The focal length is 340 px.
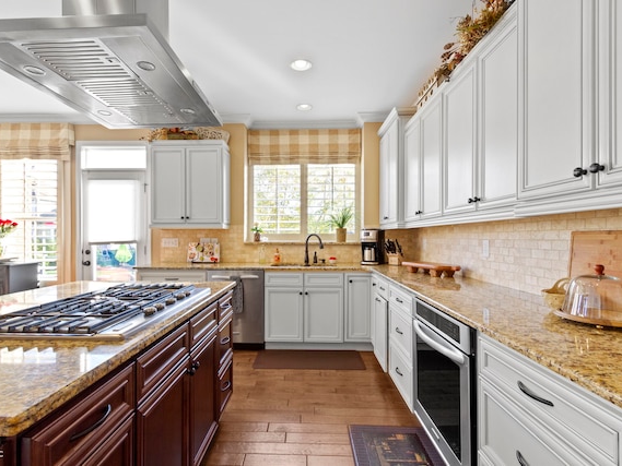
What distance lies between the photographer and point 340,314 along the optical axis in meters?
3.66

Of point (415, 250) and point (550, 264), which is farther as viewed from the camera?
point (415, 250)

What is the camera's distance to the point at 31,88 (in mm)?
3391

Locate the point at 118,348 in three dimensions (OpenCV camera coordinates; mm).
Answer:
(-564, 339, 992)

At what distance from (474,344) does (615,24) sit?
116 centimetres

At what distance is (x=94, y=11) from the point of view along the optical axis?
1520 mm

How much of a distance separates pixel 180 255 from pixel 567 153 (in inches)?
156

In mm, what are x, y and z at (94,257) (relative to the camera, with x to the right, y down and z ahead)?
(-2681, 297, 4184)

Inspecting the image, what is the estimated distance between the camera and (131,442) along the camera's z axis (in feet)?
3.45

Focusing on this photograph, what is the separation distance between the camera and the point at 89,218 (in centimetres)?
418

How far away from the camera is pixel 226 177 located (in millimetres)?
4039

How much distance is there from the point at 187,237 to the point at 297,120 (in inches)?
78.5

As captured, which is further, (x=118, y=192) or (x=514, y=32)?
(x=118, y=192)

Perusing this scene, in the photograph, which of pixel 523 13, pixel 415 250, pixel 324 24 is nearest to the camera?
pixel 523 13

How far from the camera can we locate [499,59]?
1772 millimetres

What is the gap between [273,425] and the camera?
2245 mm

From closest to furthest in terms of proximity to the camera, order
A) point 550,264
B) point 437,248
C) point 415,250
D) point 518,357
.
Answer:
point 518,357 < point 550,264 < point 437,248 < point 415,250

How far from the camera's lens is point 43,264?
13.8 ft

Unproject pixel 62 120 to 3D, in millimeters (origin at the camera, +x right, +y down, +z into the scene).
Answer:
(-3047, -1381, 4139)

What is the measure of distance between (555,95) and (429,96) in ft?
5.35

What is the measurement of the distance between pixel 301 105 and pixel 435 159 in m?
1.77

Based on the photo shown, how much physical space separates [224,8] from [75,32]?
1387 millimetres

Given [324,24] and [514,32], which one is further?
[324,24]
